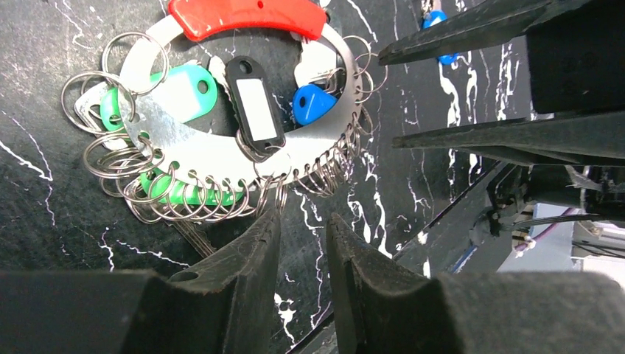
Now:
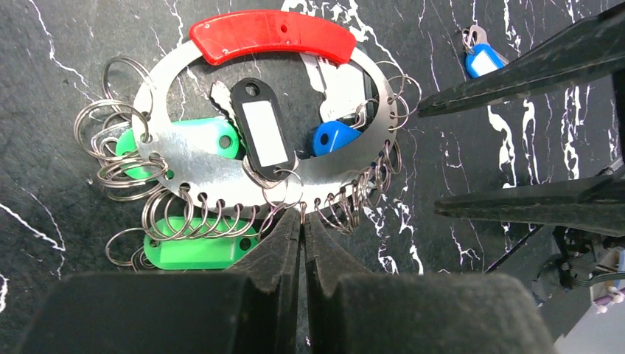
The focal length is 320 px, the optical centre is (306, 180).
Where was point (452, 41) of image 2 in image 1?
[413, 6]
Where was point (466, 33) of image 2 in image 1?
[424, 0]
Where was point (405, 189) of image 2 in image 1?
[371, 140]
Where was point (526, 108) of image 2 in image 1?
[470, 75]
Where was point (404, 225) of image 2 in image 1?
[370, 173]
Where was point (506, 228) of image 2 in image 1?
[451, 181]
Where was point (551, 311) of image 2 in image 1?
[482, 255]
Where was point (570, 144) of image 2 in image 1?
[502, 111]
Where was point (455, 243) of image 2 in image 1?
[411, 193]
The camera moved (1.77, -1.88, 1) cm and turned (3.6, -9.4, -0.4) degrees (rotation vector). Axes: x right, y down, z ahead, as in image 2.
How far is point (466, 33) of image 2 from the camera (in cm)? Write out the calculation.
Match in image 1: (424, 0)
Lens distortion: small
With the camera's turn undone = (424, 0) rotated by (-3.6, 9.4, 0.4) degrees = (484, 14)
Shift in y = 14 - 33 = -19 px
Pixels from centre = 14 - 180 = -166 px
Depth = (focal length * move down - pixels from centre * move ahead) / shift = (320 * (-1.88) - (-166) * 1) / (-19) = (-601.6 - (-166)) / (-19) = -435.6 / (-19) = 22.9 cm
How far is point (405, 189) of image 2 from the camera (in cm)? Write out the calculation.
Match in image 1: (371, 140)
Lens distortion: small
With the camera's turn undone = (371, 140) rotated by (-3.6, 9.4, 0.4) degrees = (428, 160)
Shift in y = 160 - 189 = -29 px
Pixels from centre = 160 - 180 = -20 px
Depth = (focal length * move down - pixels from centre * move ahead) / shift = (320 * (-1.88) - (-20) * 1) / (-29) = (-601.6 - (-20)) / (-29) = -581.6 / (-29) = 20.1 cm
